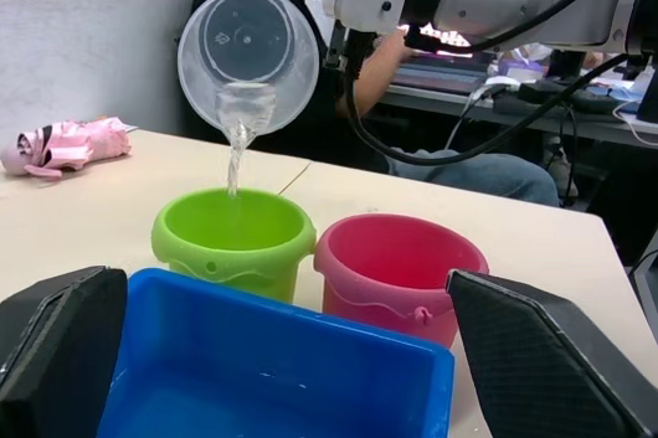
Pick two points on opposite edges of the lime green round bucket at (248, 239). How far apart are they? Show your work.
Real size ≈ 10.6 cm
Edges: (157, 214), (305, 255)
Size in the image = √((305 − 157)² + (255 − 214)²) = 154 px
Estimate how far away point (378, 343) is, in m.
0.27
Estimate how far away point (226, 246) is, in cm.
40.0
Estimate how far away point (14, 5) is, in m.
0.68
